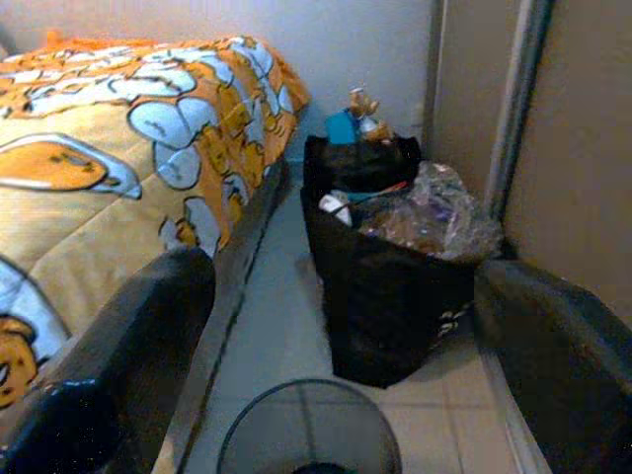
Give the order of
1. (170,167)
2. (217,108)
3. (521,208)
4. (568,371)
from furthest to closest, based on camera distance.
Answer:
(217,108) → (521,208) → (170,167) → (568,371)

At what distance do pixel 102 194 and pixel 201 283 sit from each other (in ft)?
1.660

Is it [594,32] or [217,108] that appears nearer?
[594,32]

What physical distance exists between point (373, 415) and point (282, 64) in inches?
48.83

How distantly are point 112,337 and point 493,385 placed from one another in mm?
955

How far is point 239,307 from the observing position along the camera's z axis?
1.139m

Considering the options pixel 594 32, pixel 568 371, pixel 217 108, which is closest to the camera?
pixel 568 371

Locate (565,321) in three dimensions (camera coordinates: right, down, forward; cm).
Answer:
(4.4, 1.5, 7.0)

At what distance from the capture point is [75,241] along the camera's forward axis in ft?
1.540

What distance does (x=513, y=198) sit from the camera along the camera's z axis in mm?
831

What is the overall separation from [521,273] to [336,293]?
82.8 cm

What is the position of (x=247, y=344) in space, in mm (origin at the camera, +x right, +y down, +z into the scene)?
(-172, 282, 1027)

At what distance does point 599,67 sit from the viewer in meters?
0.519

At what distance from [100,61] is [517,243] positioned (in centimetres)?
116.9

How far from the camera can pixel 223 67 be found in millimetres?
1036

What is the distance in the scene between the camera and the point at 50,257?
0.439 m

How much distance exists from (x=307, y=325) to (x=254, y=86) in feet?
2.274

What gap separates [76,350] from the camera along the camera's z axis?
0.062 metres

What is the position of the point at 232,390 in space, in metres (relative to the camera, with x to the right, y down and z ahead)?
(-0.185, 0.354, 0.907)

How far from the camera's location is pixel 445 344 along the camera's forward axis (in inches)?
38.21

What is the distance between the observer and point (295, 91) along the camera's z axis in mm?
1463

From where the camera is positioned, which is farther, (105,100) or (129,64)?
(129,64)

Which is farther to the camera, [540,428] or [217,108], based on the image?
[217,108]
